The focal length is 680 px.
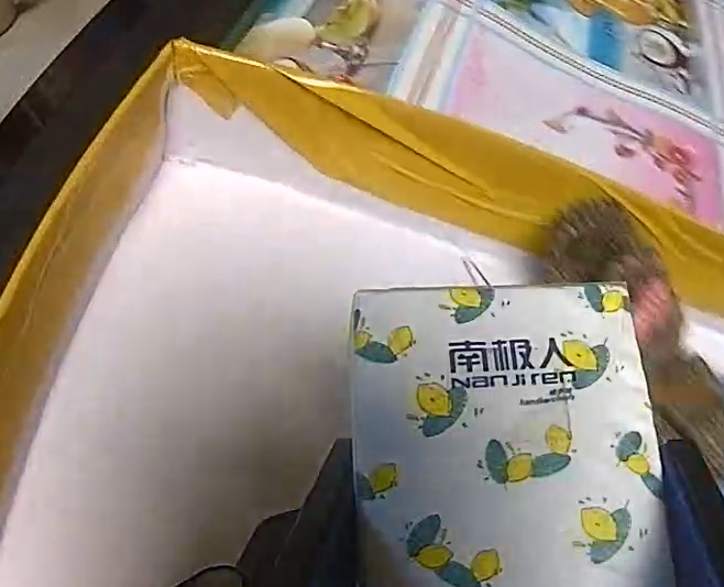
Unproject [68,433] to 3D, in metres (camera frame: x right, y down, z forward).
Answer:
(-0.073, 0.033, 0.153)

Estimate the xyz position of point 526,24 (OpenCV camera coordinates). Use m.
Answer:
(0.070, -0.122, 0.283)

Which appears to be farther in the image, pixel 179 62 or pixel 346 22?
pixel 346 22

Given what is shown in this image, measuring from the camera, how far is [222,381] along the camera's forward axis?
168 millimetres

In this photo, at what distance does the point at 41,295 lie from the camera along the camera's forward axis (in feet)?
0.468

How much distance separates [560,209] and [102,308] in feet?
0.422

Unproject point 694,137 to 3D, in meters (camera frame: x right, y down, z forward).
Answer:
(0.148, -0.072, 0.275)

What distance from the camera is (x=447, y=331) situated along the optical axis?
0.118m

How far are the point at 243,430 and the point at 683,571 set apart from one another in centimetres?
10.7

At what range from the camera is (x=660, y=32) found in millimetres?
317

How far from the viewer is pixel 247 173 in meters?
0.198

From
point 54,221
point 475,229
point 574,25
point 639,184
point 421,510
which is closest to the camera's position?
point 421,510

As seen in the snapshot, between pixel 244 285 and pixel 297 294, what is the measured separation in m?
0.015

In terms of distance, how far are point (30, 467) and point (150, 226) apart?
0.074 metres

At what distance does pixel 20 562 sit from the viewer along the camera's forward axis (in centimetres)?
13.5

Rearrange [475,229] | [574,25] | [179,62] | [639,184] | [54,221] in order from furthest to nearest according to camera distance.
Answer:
[574,25]
[639,184]
[475,229]
[179,62]
[54,221]

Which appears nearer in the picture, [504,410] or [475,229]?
[504,410]

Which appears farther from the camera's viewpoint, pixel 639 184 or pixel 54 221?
pixel 639 184

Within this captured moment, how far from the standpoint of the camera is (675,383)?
0.505 ft

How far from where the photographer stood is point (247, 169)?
0.648 ft

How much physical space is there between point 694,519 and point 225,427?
0.112m

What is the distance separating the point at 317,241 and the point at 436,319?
0.080 metres

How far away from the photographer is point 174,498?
15.2 centimetres
